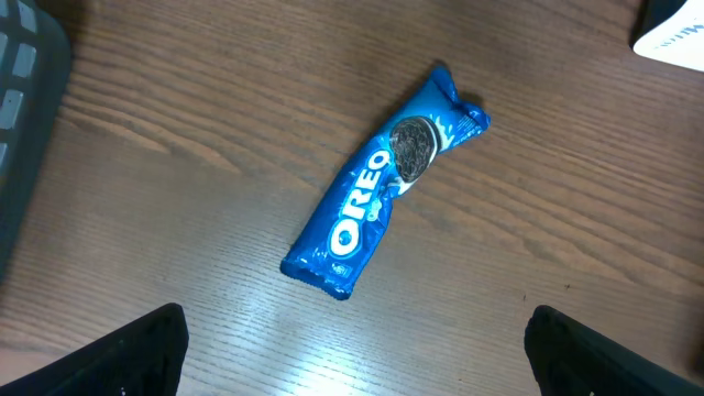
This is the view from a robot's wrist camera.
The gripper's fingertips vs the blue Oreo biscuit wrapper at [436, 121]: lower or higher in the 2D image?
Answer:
lower
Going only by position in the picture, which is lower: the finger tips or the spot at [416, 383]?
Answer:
the spot at [416, 383]
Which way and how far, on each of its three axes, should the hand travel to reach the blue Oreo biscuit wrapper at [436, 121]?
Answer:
2.3 inches right, then 0.3 inches up, then 7.4 inches forward
